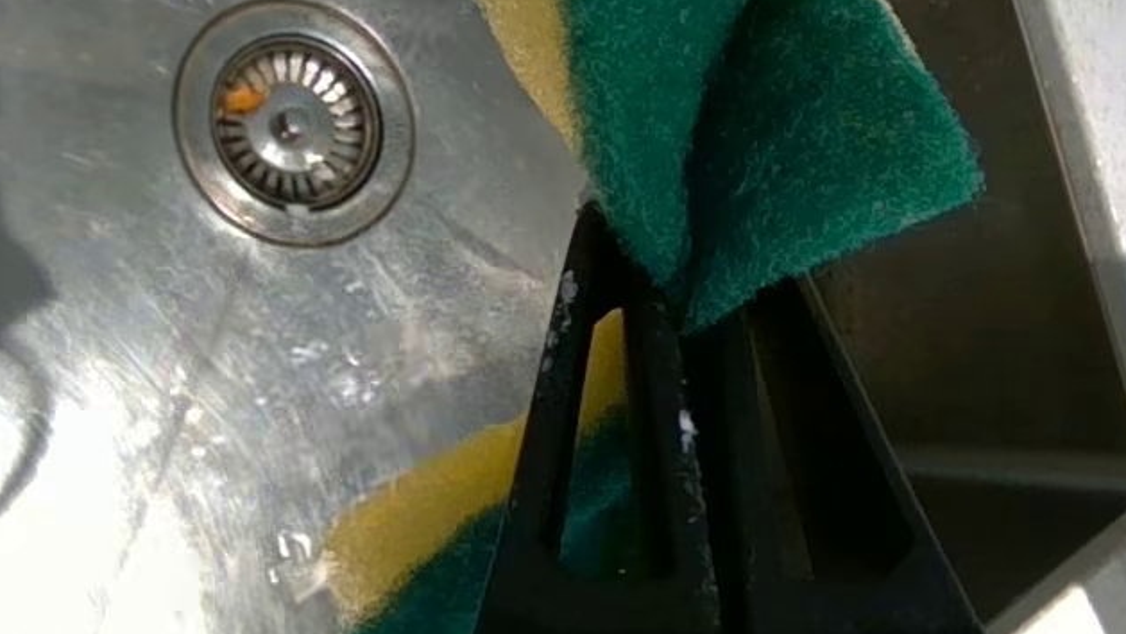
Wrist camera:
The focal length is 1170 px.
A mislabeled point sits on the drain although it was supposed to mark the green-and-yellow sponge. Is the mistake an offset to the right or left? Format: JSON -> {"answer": "left"}
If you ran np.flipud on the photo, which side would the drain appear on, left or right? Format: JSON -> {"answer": "left"}
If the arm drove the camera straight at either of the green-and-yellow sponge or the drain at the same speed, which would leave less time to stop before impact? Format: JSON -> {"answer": "the green-and-yellow sponge"}
